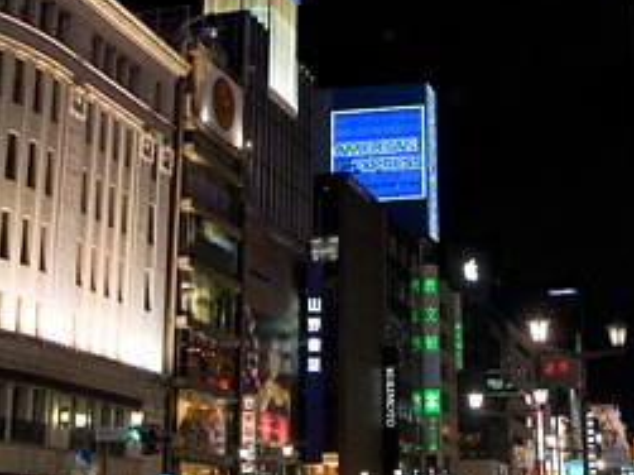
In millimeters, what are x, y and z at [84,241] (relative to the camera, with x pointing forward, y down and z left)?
(61853, 144, 11677)

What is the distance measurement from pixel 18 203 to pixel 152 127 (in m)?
14.5

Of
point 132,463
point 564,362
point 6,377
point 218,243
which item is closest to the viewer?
point 564,362

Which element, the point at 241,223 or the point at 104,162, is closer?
the point at 104,162

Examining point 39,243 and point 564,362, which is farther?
point 39,243

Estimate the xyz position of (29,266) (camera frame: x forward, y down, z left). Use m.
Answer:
(56.97, 1.30, 13.24)

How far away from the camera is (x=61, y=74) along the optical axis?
60.2 meters

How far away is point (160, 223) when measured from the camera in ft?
231

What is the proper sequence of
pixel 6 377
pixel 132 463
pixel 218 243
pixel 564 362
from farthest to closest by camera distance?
1. pixel 218 243
2. pixel 132 463
3. pixel 6 377
4. pixel 564 362

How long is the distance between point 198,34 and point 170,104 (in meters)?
8.72

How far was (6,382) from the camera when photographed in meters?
53.6

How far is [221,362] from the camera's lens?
76.4 meters

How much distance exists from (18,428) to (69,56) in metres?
18.5

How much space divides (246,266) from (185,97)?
1306cm

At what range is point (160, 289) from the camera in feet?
230

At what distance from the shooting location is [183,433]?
6910 centimetres

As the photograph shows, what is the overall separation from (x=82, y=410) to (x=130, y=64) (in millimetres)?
20097

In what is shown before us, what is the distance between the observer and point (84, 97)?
62376mm

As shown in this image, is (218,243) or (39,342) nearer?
(39,342)

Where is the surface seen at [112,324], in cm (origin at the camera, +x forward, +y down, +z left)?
(6389, 453, 1060)

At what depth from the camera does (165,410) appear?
6879 centimetres

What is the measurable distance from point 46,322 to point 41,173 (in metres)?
7.12

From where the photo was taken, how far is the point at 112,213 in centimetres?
6512
